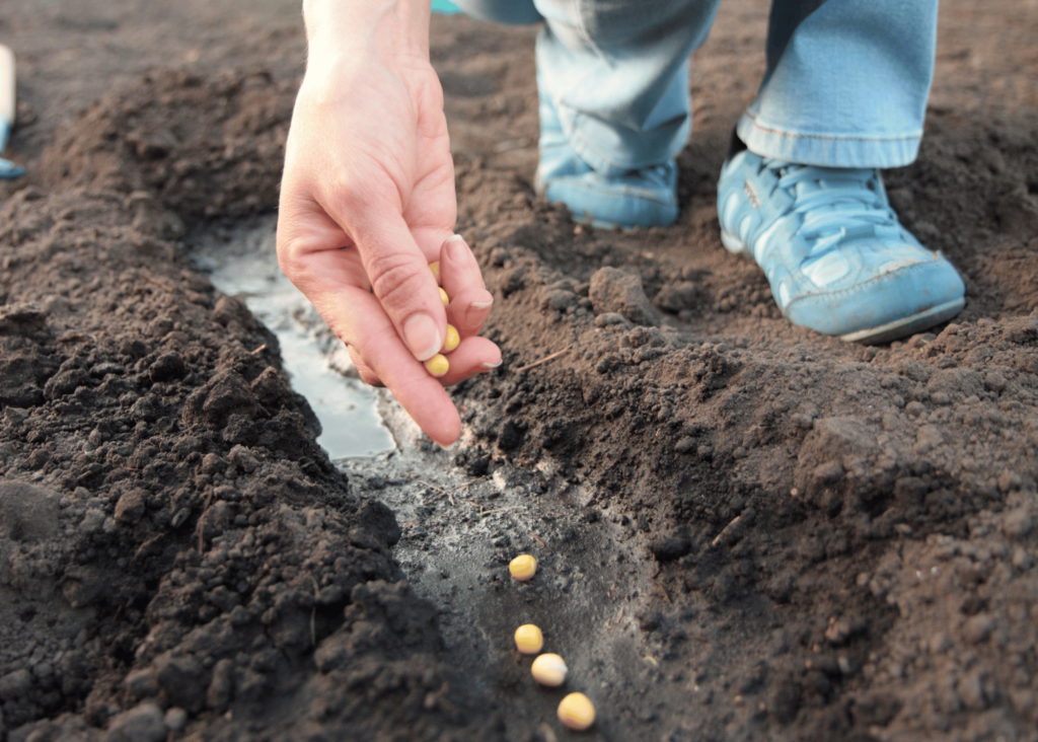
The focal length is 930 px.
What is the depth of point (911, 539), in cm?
50.6
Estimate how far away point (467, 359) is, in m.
0.561
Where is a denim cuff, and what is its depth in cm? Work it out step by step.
Pixel: (827, 146)
Endpoints: (740, 138), (916, 155)
Apparent size = sqrt((916 - 740)**2 + (155 - 138)**2) = 177 px
True size ~ 13.4 cm
Depth = focal length * true size / apparent size = 930 * 13.4 / 177 = 70.4 cm
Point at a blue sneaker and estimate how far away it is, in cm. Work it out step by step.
Pixel: (833, 249)
Endpoints: (722, 176), (946, 319)
Apparent size = sqrt((946 - 722)**2 + (319 - 176)**2) = 266 px
True size ~ 19.9 cm
Depth = focal length * true size / apparent size = 930 * 19.9 / 266 = 69.6 cm
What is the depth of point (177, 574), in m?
0.514
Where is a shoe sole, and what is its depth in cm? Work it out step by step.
Pixel: (880, 329)
Endpoints: (721, 242), (947, 320)
Apparent size = sqrt((947 - 721)**2 + (320 - 242)**2) = 239 px
True size ~ 16.8 cm
Depth = focal length * true size / apparent size = 930 * 16.8 / 239 = 65.4 cm
